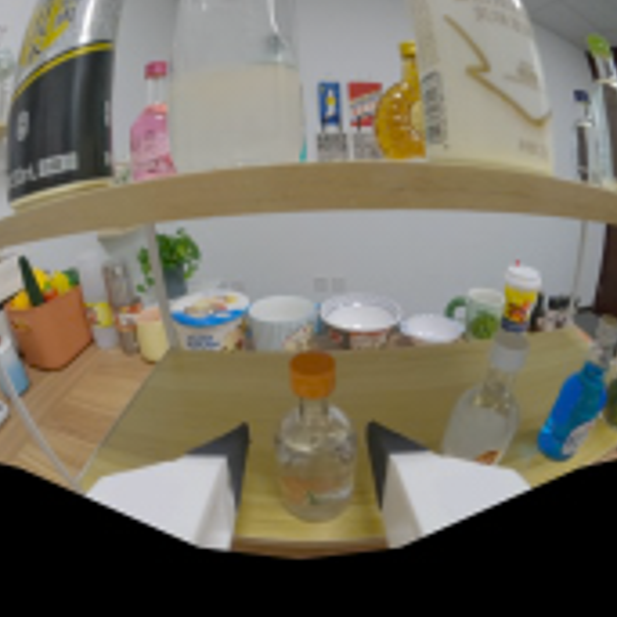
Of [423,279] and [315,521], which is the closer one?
[315,521]

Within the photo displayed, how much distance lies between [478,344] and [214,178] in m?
0.32

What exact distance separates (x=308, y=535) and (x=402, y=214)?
190.6 cm

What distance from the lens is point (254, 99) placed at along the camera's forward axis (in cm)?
7.4

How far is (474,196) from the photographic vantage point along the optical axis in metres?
0.06

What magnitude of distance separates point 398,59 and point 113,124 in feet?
5.45

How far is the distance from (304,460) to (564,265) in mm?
2782

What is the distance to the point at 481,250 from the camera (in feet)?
6.21

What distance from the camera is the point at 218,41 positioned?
0.206 ft

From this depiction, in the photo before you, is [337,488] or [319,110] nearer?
[337,488]

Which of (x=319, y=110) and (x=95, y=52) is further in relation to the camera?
(x=319, y=110)

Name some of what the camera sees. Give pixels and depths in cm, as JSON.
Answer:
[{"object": "shelf", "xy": [330, 193], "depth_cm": 6.4}, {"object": "small orange-capped bottle", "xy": [315, 445], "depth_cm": 12.3}]

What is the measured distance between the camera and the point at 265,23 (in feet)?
0.21

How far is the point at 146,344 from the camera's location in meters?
0.55

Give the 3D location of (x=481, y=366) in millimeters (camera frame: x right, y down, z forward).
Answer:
(163, 58, 264)

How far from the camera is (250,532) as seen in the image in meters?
0.14

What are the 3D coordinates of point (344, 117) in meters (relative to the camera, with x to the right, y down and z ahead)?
(0.220, -1.106, 1.588)

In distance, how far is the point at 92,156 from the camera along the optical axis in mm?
89
